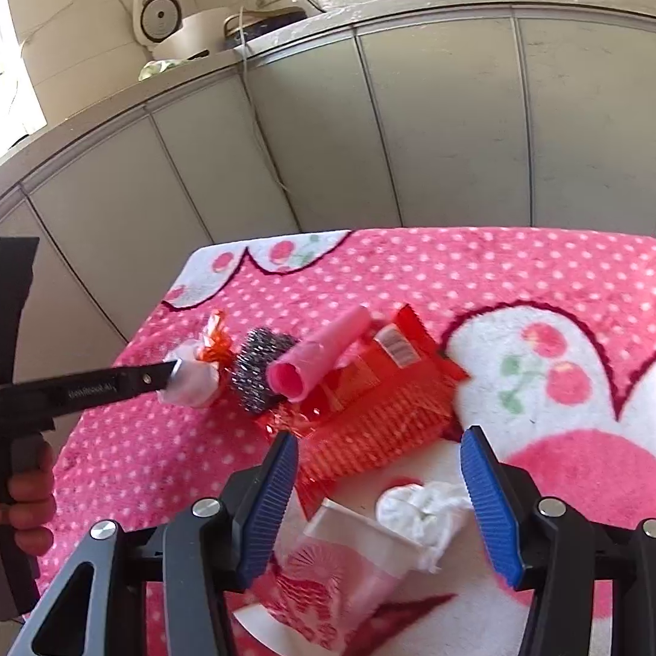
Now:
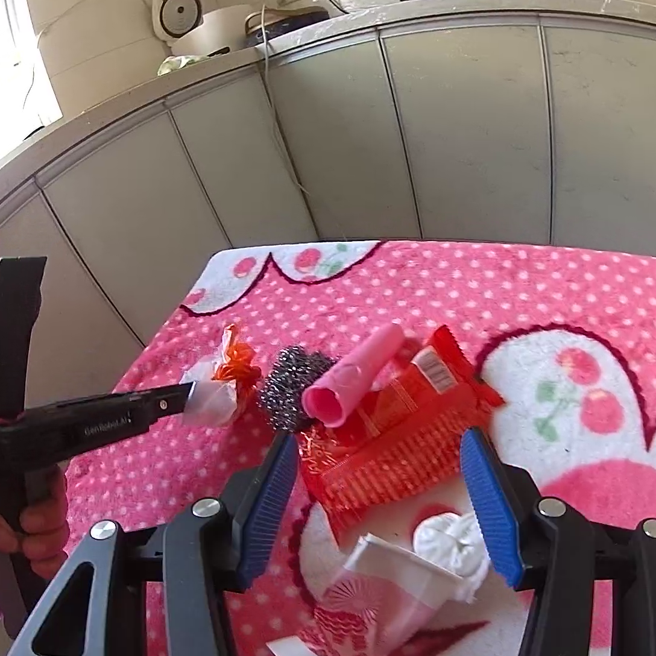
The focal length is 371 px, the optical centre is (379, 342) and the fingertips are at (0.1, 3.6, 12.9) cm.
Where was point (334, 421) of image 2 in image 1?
[296, 395]
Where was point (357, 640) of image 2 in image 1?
[321, 610]
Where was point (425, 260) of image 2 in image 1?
[393, 246]
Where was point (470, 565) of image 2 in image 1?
[432, 534]
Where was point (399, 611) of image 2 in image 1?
[362, 580]
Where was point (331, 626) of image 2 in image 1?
[295, 594]
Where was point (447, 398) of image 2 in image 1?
[409, 372]
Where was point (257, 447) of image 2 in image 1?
[232, 430]
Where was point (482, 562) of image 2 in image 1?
[444, 531]
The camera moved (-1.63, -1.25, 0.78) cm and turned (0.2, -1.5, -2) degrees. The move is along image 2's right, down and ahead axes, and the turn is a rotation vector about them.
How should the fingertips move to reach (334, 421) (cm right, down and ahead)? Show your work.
In image 1: (296, 395)
Lens distortion: small
Corrected for the turn = (296, 395) rotated by (-0.2, 1.5, 2) degrees = (304, 393)
Disparity in x = 304 - 334 = -30 px
Pixels from centre = 304 - 379 = -75 px
Depth = (focal length * move right - pixels from centre * move ahead) / disparity = (371 * (-1.63) - (-75) * 0.78) / (-30) = (-604.73 - (-58.5)) / (-30) = -546.23 / (-30) = 18.2 cm
Right of the camera: about -2.3 cm
Down from the camera: about 4.0 cm
From the fingertips = (right, down, depth) - fingertips = (-2.3, 4.0, 18.2) - (0.1, 3.6, 12.9) = (-2.4, 0.4, 5.3) cm
Between the fingers? no
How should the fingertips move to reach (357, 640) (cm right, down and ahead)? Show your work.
In image 1: (321, 610)
Lens distortion: too large to triangulate
Estimated depth: about 12.0 cm
Right of the camera: about -1.0 cm
Down from the camera: about 12.8 cm
From the fingertips = (right, down, depth) - fingertips = (-1.0, 12.8, 12.0) - (0.1, 3.6, 12.9) = (-1.1, 9.2, -0.9) cm
Between the fingers? no
